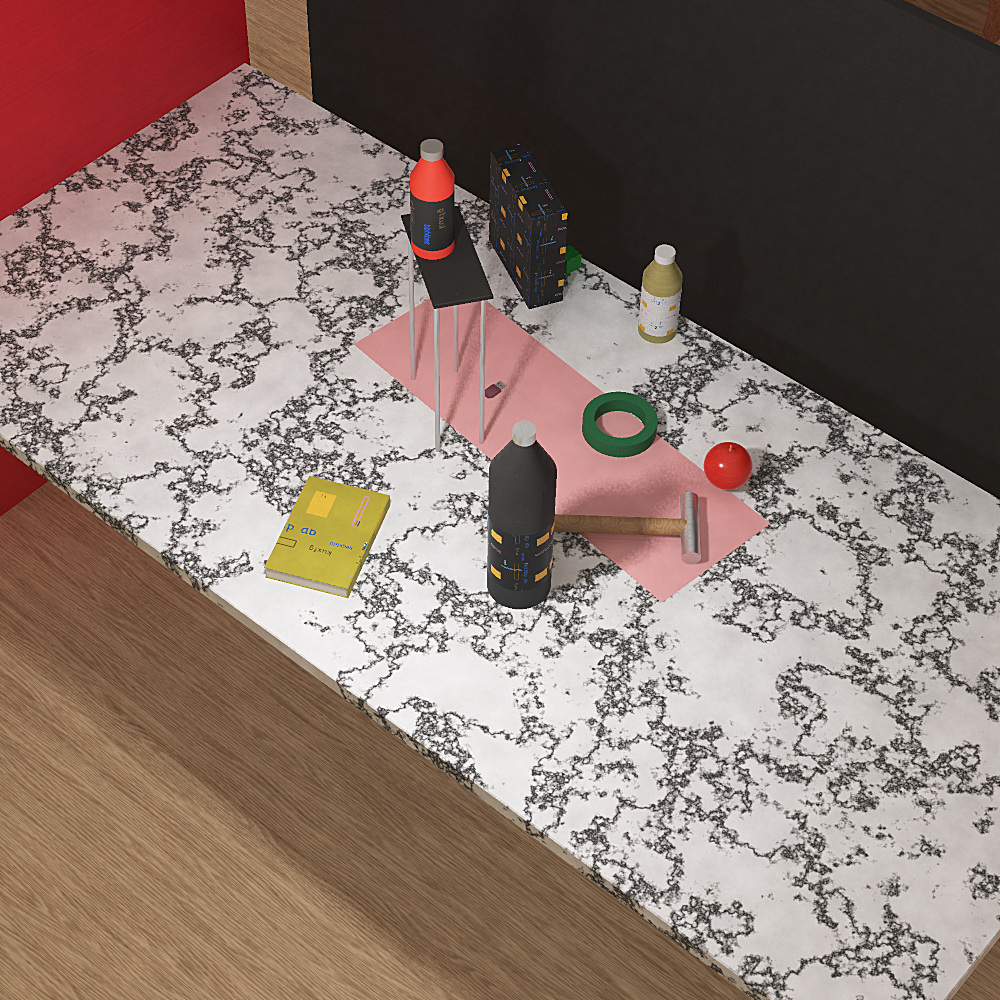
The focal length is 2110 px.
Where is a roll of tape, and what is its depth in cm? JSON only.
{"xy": [616, 443], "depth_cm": 303.2}
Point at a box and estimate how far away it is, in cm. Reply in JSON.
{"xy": [527, 225], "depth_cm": 313.8}
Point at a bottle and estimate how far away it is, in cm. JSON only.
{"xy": [660, 297], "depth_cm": 313.0}
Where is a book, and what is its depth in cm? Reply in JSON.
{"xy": [327, 537], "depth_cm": 291.0}
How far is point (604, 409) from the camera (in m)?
3.095
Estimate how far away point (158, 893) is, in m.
3.257
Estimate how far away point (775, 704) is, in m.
2.763
